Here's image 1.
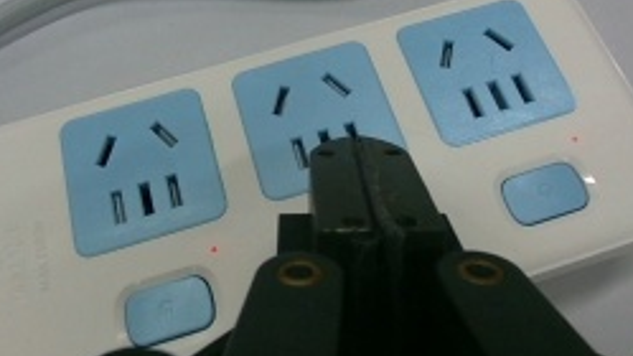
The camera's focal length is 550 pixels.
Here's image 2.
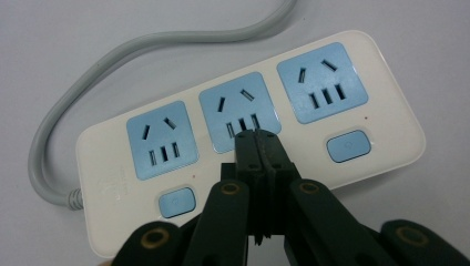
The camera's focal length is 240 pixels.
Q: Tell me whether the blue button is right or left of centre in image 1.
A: left
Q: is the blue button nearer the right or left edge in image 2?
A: right
